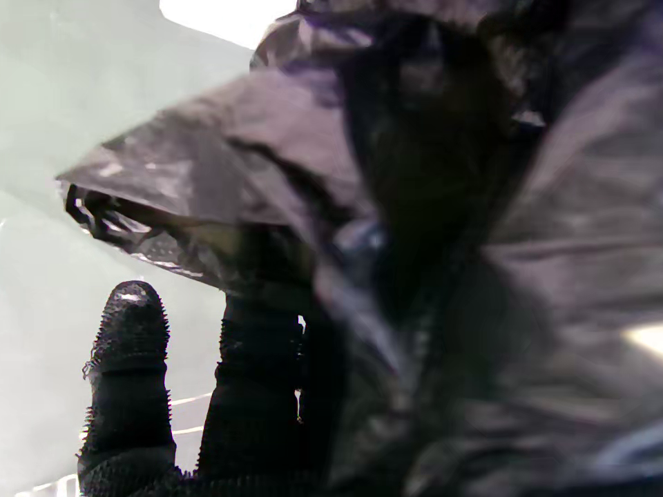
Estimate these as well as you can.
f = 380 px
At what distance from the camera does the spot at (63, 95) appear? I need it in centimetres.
35.5 cm
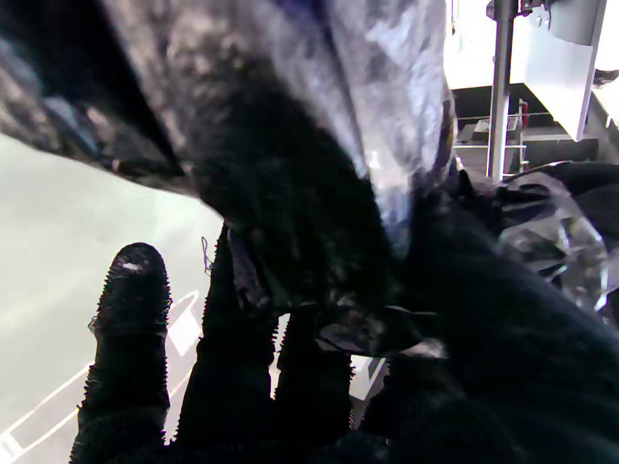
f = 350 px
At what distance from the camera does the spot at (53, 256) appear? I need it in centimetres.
40.3 cm
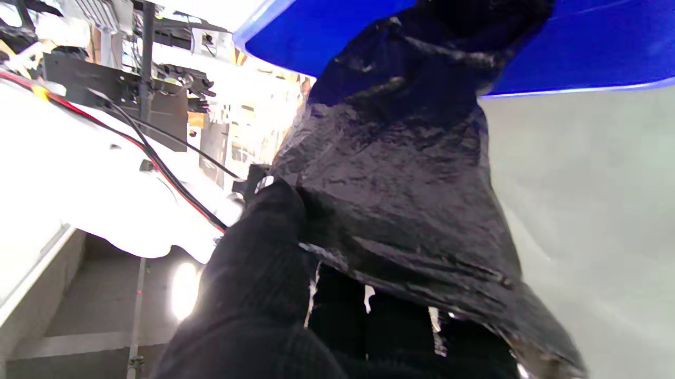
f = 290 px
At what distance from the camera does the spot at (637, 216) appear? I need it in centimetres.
38.6 cm
